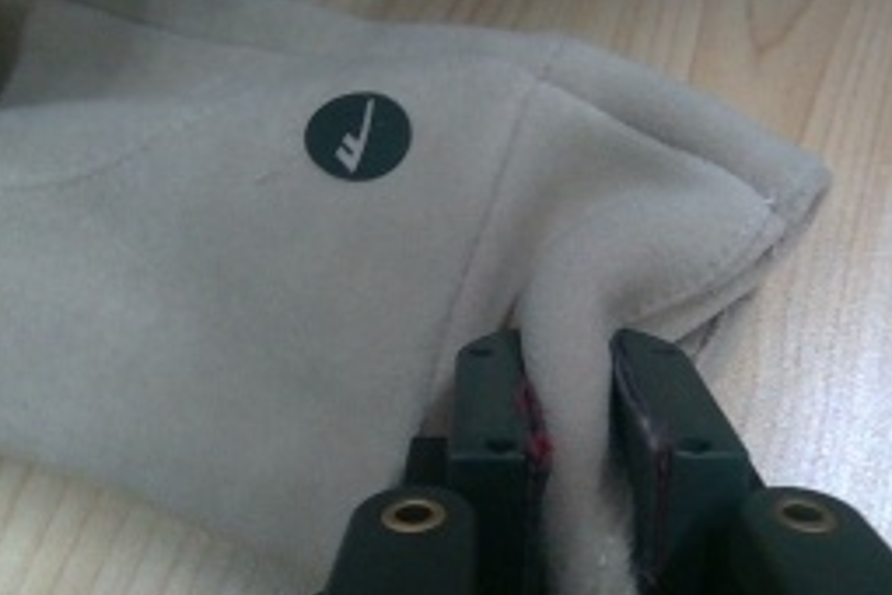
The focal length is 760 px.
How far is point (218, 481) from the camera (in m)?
0.102
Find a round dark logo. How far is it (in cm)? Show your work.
Pixel: (355, 134)
Opposite edges: (306, 136), (411, 136)
Apparent size = 411 - 306 = 105 px
Real size: about 1.9 cm
Depth = focal length * real size / apparent size = 760 * 1.9 / 105 = 13.8 cm
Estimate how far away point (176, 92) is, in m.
0.145
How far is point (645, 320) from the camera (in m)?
0.107
